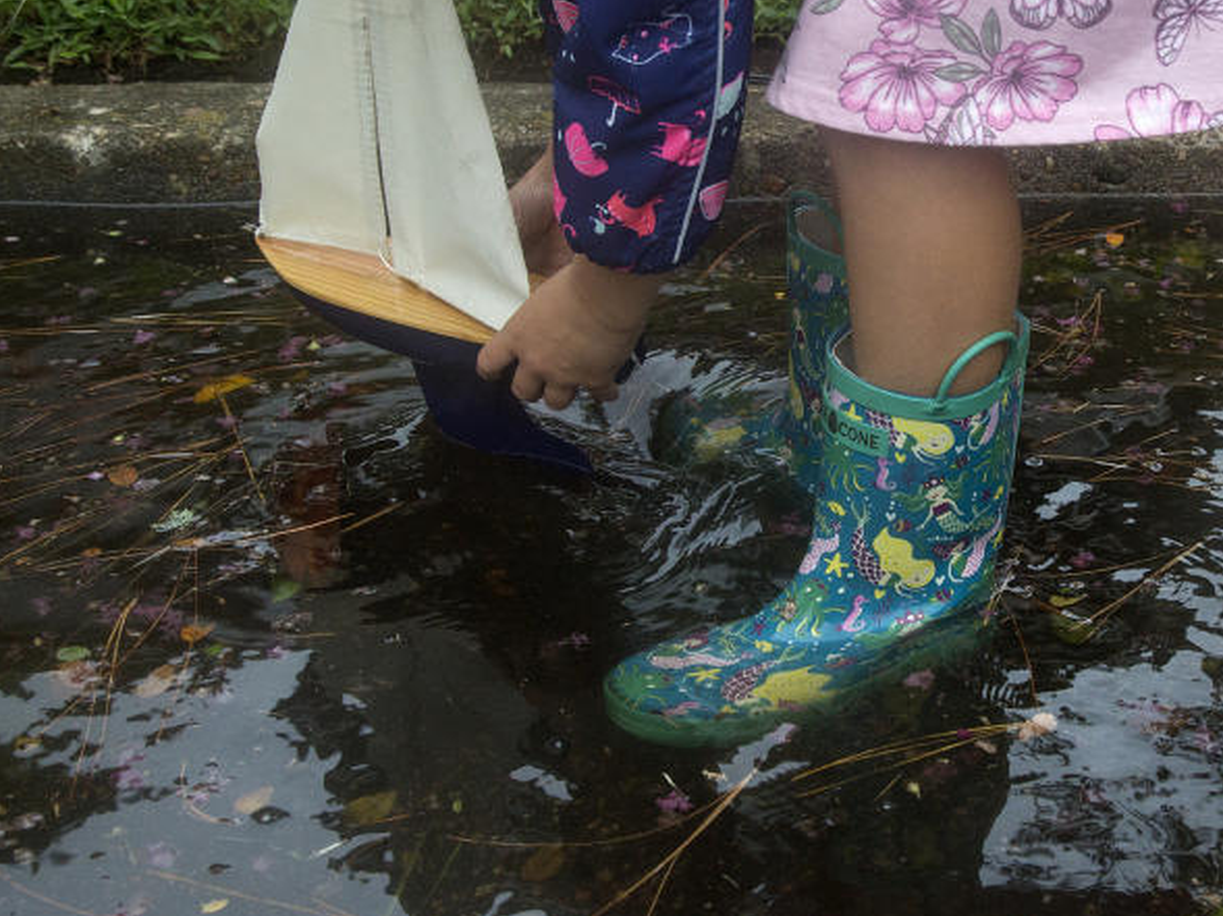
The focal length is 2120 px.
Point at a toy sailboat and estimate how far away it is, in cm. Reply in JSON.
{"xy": [395, 150], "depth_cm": 90.8}
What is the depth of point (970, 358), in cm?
83.3
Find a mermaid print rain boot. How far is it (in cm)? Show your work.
Location: (852, 561)
Endpoints: (682, 744), (1026, 320)
Span in the image = sqrt((1026 - 682)^2 + (744 - 320)^2) = 546 px
True span: about 22.2 cm
Depth = focal length * true span / span in the image = 2120 * 22.2 / 546 = 86.2 cm
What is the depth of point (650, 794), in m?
0.819
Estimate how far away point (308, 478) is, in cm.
100.3
